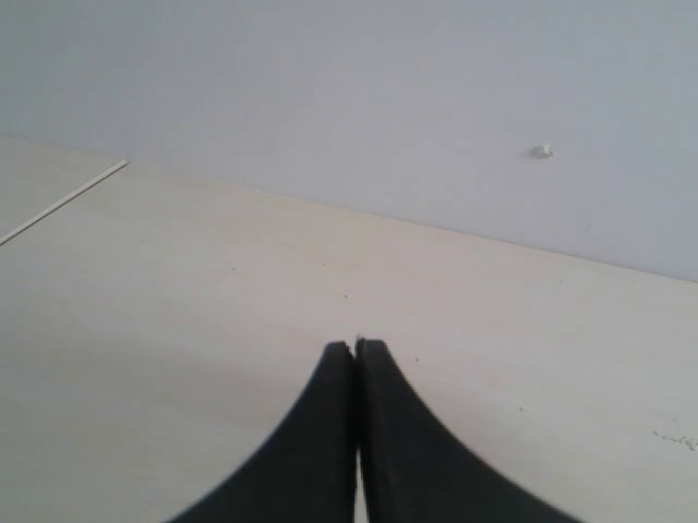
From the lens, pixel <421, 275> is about 58.4 centimeters away.
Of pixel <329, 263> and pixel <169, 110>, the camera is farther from pixel <169, 110>.
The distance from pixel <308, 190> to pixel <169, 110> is 19.8 centimeters.
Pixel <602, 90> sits 58.9 centimeters from the camera.
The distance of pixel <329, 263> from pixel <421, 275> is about 10.1 centimeters.
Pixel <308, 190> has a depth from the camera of 70.1 centimeters.
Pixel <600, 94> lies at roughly 59.1 centimeters from the camera.
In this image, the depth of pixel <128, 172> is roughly 69.6 centimeters.
